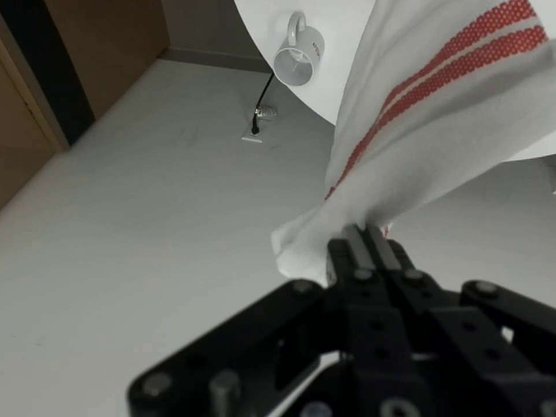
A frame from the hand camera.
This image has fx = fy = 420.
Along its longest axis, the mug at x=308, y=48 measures 5 in.
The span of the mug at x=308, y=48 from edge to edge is 3 in.
